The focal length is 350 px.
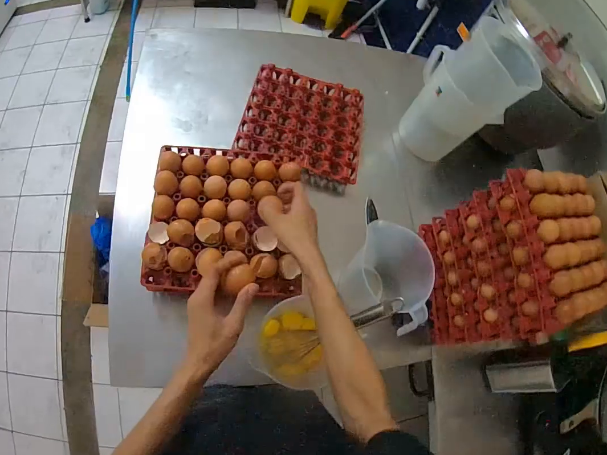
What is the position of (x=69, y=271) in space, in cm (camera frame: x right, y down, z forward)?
(-102.8, 20.5, 129.9)

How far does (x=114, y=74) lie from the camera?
5.210 feet

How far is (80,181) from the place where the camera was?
1.420 meters

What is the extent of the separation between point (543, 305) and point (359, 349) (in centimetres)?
31.5

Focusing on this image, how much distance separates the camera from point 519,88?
0.635 metres

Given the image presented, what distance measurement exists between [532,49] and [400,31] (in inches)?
61.69

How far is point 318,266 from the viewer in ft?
1.570

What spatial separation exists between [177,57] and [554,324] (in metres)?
1.024

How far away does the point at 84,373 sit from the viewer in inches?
46.05

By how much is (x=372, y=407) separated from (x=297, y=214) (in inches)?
11.45

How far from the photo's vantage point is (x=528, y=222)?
493 millimetres

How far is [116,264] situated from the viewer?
62.1 centimetres

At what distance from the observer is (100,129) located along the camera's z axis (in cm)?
148.9

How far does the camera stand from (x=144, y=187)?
0.670 m

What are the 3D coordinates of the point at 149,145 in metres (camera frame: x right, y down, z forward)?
(-0.344, -0.184, 0.722)

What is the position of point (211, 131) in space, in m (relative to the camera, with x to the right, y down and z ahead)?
(-0.204, -0.216, 0.752)
